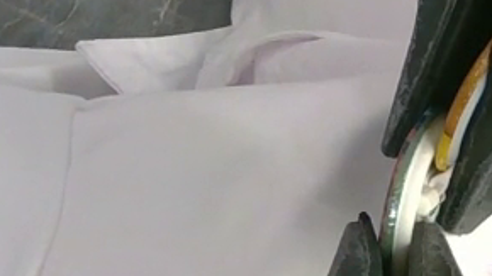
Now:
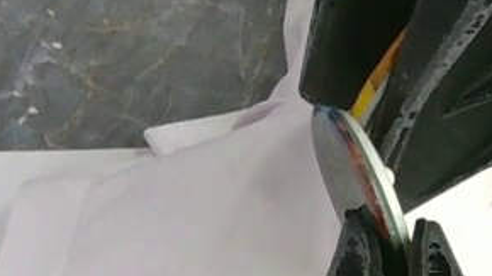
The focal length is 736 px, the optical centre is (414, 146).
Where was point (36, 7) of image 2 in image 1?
out of view
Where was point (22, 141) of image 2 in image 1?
out of view
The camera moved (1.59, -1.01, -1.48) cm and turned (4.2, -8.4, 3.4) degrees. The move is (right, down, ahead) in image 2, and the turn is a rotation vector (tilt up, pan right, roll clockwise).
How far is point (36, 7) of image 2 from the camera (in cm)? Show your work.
In image 1: out of view, so can't triangulate
Depth by eye ~ 32.3 cm
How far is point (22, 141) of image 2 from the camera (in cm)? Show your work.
In image 1: out of view, so can't triangulate
Depth by eye ~ 30.7 cm
